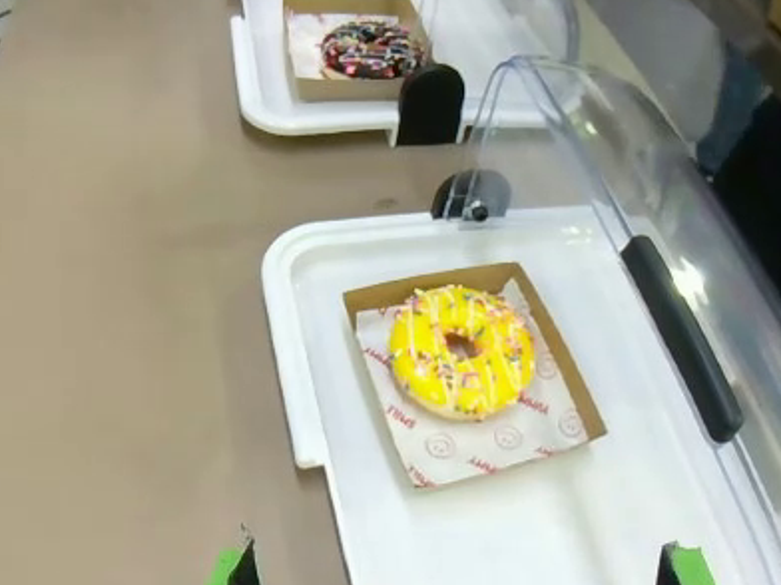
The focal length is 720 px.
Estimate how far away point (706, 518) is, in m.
0.45
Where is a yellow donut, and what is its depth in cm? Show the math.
Pixel: (467, 389)
Edge pixels: (389, 352), (532, 352)
Size in the image = 532 - 389 = 143 px
Actual size ≈ 9.2 cm
Distance = focal length · actual size / size in the image = 720 · 9.2 / 143 = 46.3 cm
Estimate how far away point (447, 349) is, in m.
0.45
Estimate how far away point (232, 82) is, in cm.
60.5
